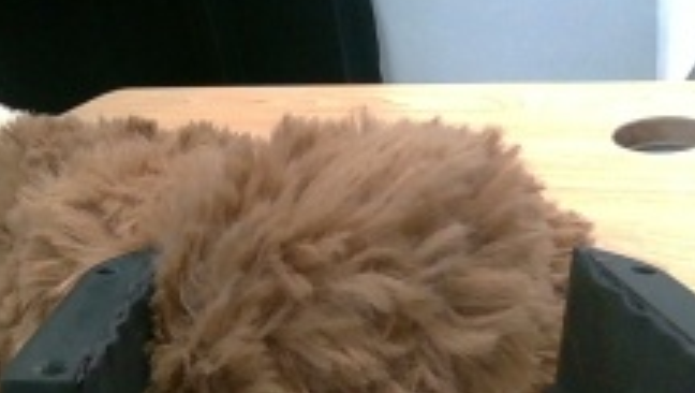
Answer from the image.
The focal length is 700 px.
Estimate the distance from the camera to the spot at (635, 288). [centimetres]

8.9 centimeters.

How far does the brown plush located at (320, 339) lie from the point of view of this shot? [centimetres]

9.1 centimeters.

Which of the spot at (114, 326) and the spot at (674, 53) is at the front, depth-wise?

The spot at (114, 326).

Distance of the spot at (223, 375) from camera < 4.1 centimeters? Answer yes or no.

No.

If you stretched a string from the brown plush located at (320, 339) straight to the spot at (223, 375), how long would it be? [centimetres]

1.3 centimeters.

